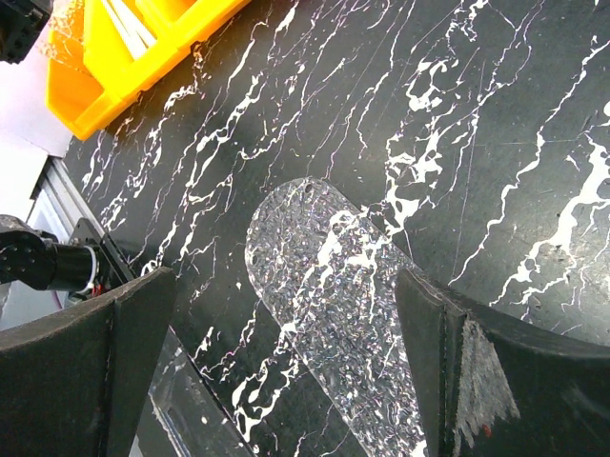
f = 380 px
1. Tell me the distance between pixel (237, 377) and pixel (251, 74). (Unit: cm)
30.9
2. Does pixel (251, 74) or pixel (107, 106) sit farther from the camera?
pixel (107, 106)
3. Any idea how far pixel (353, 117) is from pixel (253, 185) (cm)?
11.9
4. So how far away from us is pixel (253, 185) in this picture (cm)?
37.2
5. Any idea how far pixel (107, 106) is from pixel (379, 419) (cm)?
51.6
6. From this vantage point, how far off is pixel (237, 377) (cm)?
34.0
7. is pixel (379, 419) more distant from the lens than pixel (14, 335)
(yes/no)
Yes.
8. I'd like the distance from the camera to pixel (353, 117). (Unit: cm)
31.6
